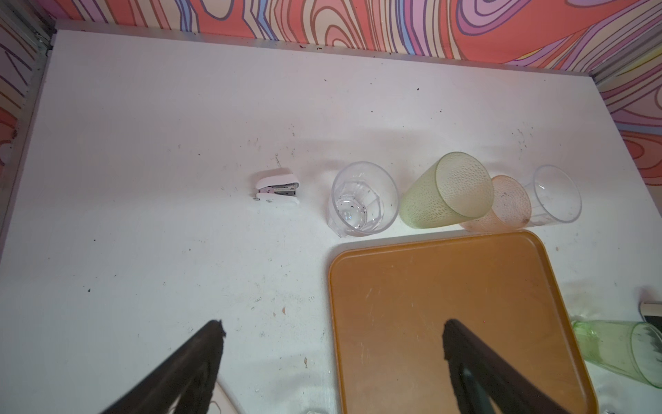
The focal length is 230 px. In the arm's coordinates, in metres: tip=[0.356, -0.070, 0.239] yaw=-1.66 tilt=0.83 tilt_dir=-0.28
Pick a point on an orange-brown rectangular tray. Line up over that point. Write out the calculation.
Orange-brown rectangular tray: pixel (483, 281)
Spot straight below the gripper: (294, 308)
Offset right in the image ~ 0.292 m
Offset up in the image ~ 0.031 m
Image right, in the arm's axes = (cos(yaw), sin(yaw)) = (cos(-1.66), sin(-1.66)) = (-0.089, -0.996)
Image up, in the arm's axes = (-sin(yaw), cos(yaw)) = (0.996, -0.089)
Move = offset right * image right + offset up * image up = 0.292 * (-0.089, -0.996) + 0.031 * (0.996, -0.089) = (0.005, -0.294) m
Target = tip + move = (0.356, -0.070) + (0.005, -0.294) = (0.361, -0.364) m
Length of the move = sqrt(0.005**2 + (-0.294)**2) = 0.294 m
Lined up already (within 0.02 m)? 0.294 >= 0.02, so no
